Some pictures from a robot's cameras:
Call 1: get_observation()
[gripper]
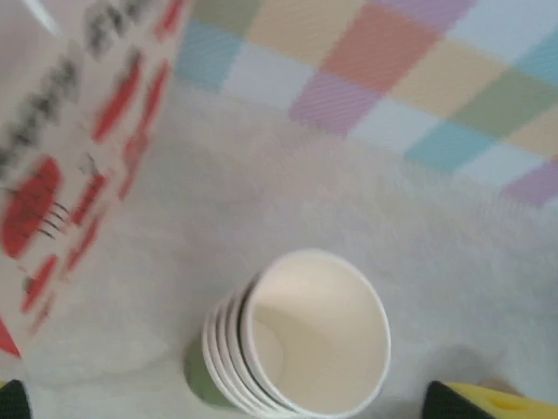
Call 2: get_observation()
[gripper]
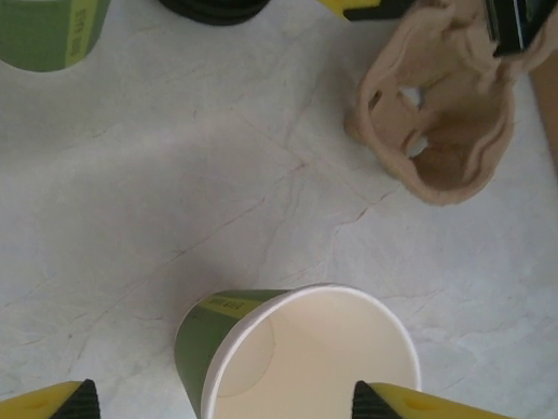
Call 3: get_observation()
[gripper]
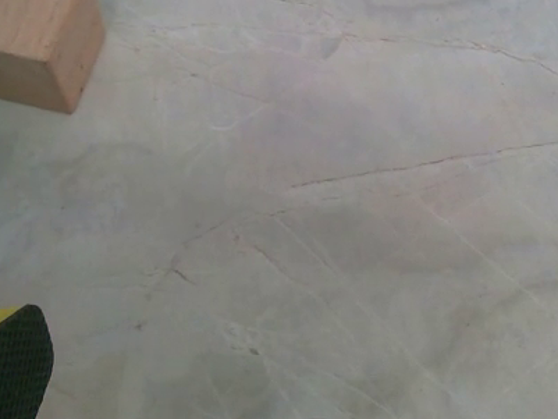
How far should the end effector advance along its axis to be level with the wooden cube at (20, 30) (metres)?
0.066 meters

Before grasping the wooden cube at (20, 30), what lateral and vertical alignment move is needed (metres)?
0.075 meters left / 0.036 meters up

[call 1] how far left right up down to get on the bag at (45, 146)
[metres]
0.067 meters left / 0.036 meters up

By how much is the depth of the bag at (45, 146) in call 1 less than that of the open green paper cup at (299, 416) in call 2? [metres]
0.056 meters

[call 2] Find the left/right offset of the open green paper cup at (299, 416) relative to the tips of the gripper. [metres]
0.038 meters right

